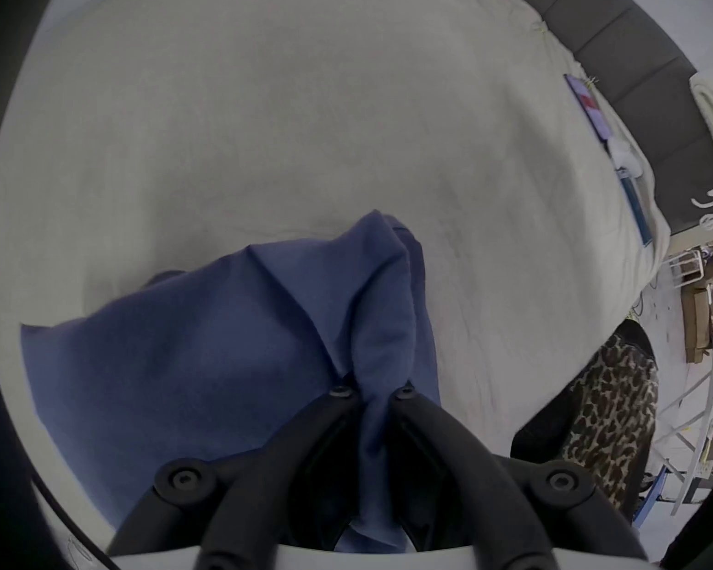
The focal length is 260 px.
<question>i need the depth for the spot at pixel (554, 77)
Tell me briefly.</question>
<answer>26.6 centimetres, roughly.</answer>
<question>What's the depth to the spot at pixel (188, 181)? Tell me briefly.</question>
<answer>Around 13.4 centimetres.</answer>
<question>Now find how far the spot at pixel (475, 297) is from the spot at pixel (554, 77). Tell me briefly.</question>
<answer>About 47.4 centimetres, straight-line.</answer>
